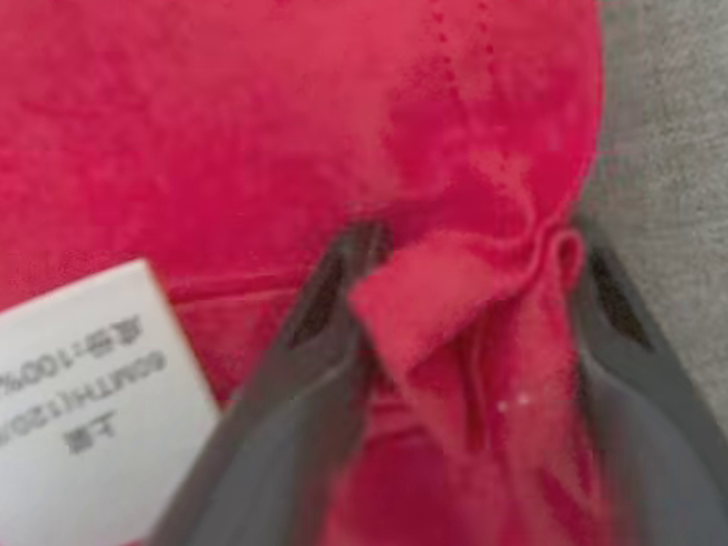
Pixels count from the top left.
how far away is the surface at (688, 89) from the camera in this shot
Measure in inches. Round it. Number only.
3
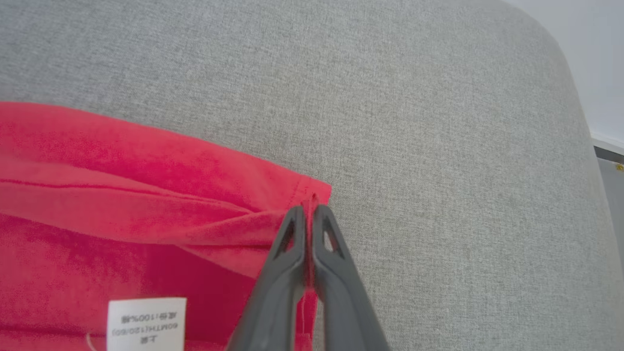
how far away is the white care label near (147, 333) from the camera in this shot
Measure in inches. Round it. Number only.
4
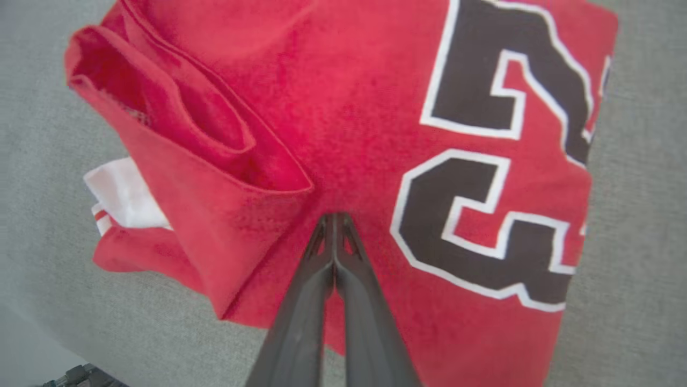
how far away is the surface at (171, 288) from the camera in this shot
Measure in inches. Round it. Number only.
5
